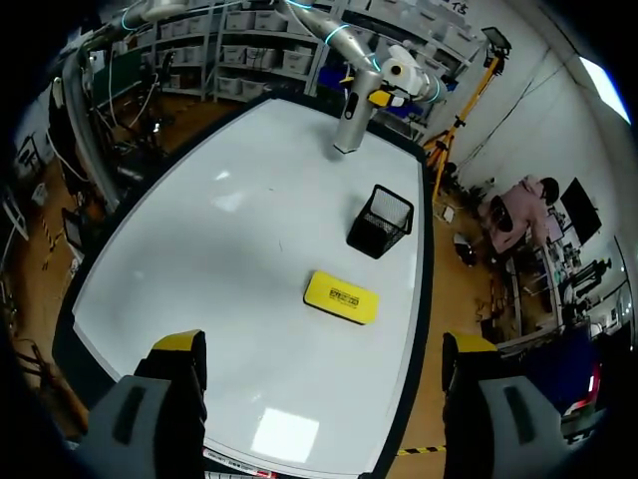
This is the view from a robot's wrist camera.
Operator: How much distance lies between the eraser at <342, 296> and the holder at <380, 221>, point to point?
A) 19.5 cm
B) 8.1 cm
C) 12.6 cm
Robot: C
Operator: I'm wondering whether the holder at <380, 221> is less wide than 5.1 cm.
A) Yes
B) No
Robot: B
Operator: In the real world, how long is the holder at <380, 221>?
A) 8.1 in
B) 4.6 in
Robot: B
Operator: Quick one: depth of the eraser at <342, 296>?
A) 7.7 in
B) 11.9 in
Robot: B
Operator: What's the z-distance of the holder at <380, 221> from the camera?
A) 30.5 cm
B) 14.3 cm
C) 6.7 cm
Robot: A
